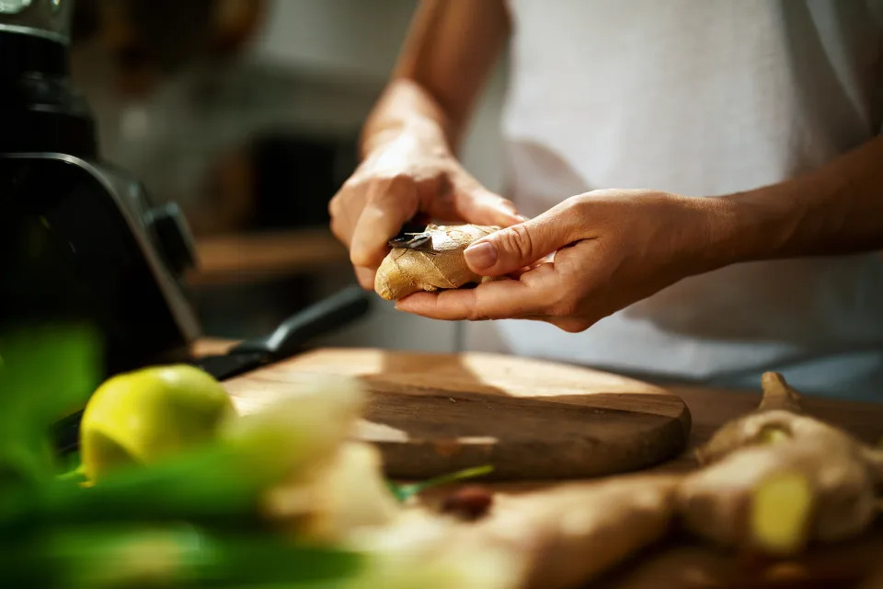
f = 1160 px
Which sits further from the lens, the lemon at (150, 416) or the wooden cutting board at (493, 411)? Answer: the wooden cutting board
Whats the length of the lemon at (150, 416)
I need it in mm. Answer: approximately 65 mm
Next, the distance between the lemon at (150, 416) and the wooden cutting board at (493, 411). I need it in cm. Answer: approximately 18.8 cm
